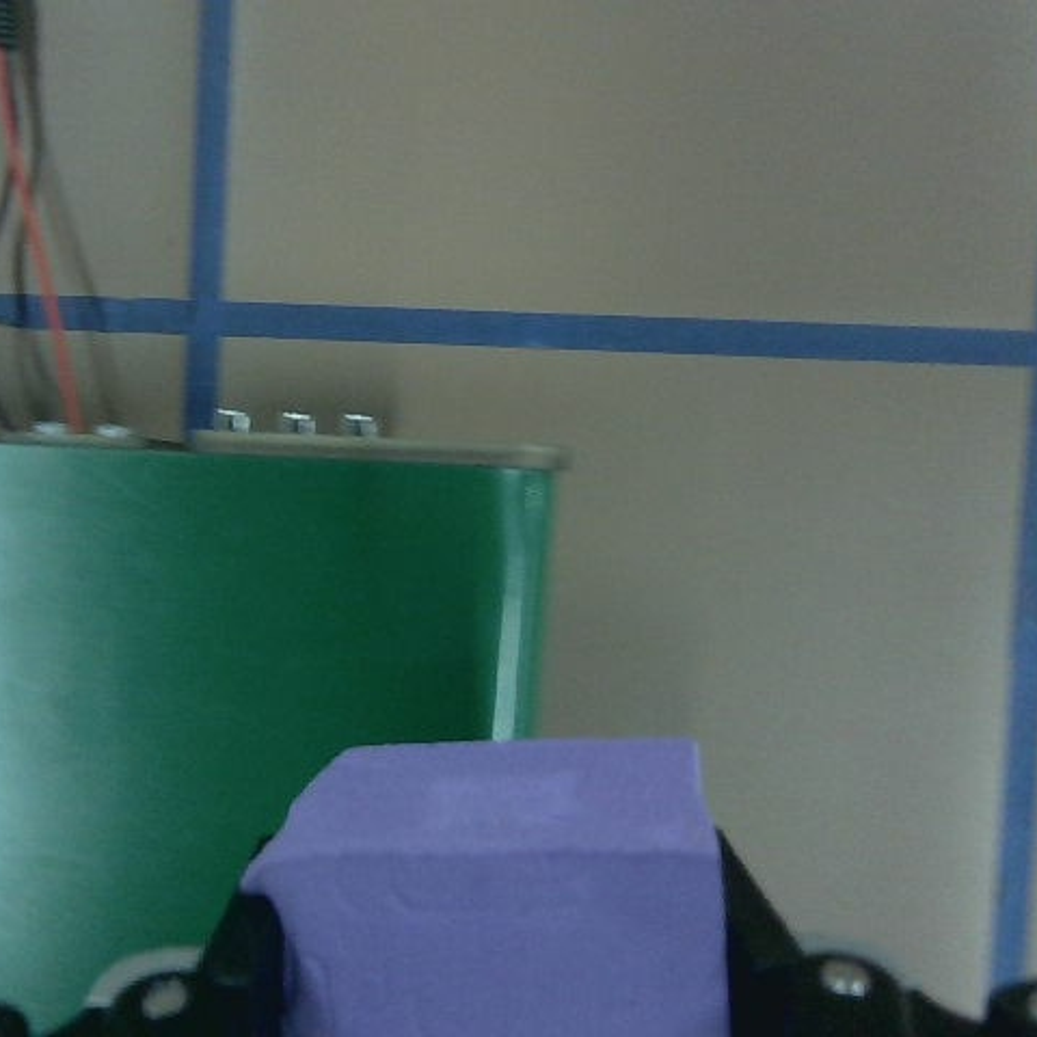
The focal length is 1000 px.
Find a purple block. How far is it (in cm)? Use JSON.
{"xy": [463, 886], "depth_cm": 12.7}
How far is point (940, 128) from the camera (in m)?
0.270
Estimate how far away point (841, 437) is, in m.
0.275
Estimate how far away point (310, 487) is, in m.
0.216
